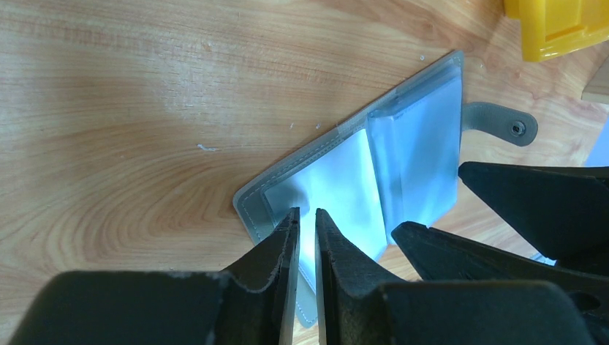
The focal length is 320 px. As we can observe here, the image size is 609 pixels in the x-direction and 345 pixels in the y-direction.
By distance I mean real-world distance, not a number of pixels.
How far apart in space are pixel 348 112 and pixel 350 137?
0.012 meters

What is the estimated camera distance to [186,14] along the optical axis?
9.8cm

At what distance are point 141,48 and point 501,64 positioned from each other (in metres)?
0.238

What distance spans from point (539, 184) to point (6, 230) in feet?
0.771

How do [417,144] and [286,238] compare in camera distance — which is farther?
[417,144]

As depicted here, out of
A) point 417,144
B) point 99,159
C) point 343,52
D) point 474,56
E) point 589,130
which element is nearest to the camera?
point 99,159

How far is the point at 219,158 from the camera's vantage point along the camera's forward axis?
12.2cm

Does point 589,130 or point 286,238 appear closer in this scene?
point 286,238

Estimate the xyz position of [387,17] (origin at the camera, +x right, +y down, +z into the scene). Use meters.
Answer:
(0.038, -0.072, 0.146)

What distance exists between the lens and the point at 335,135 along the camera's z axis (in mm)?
150

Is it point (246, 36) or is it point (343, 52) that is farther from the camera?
point (343, 52)

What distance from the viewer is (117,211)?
107 millimetres

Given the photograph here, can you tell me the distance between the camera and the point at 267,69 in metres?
0.121

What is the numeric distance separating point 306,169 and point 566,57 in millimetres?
316

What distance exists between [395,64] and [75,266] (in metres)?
0.160

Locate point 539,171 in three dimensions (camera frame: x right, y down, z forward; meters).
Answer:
(0.132, 0.000, 0.173)

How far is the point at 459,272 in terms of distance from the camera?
0.140m

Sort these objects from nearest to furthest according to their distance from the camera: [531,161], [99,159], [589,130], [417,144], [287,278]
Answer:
[287,278]
[99,159]
[417,144]
[531,161]
[589,130]

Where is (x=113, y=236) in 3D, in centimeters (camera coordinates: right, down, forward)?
(-6.6, 2.2, 10.9)

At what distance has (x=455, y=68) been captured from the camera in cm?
18.5

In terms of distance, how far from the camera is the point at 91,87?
9.0cm

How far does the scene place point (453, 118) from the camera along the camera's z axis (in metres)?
0.190

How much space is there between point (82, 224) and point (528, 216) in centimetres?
22.4
